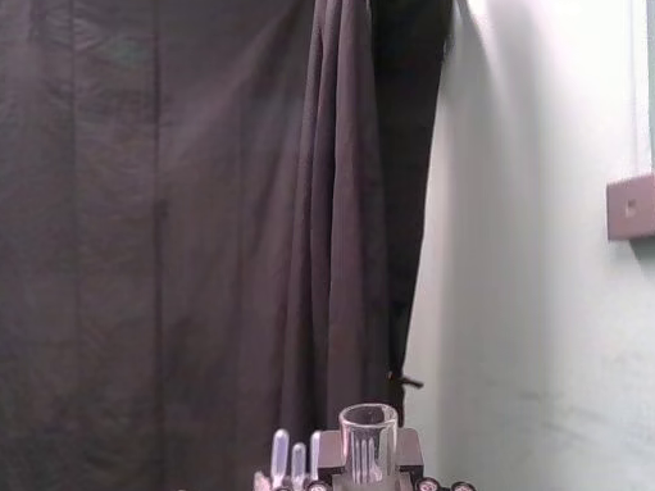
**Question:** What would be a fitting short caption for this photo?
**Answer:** Clear cylinder in a gripper before a dark curtain

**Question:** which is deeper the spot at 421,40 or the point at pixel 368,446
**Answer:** the spot at 421,40

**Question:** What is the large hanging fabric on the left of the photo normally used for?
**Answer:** It is normally used to block light or screen off an area.

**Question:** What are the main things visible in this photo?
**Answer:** A dark curtain, a pale wall with a small box mounted on it, a clear glass-like cylinder held in a gripper, and some translucent rounded tips.

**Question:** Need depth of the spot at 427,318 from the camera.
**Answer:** approx. 53.8 in

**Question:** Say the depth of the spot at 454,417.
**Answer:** approx. 47.2 in

